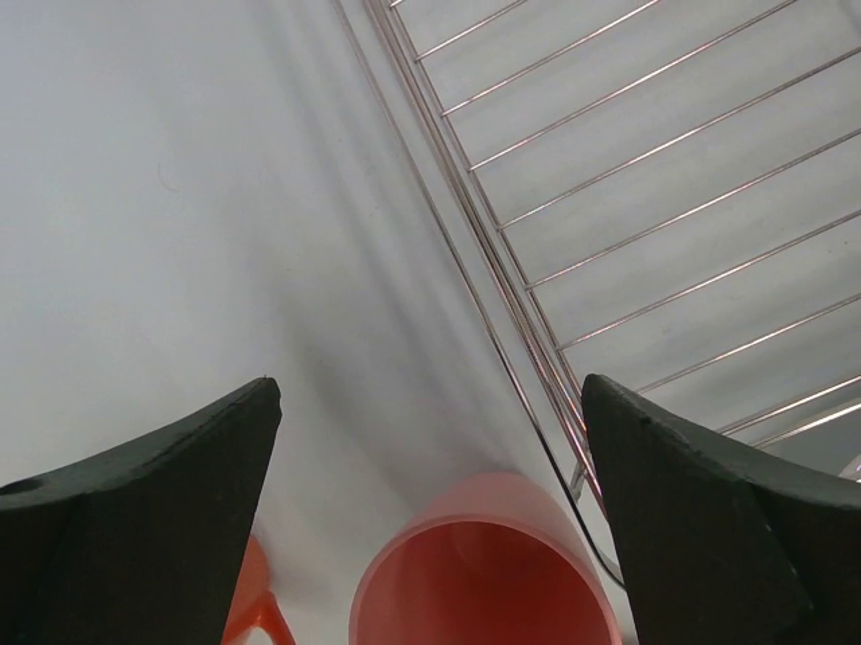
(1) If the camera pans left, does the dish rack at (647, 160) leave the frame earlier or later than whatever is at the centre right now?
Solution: earlier
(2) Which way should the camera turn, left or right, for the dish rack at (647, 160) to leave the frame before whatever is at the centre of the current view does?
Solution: left
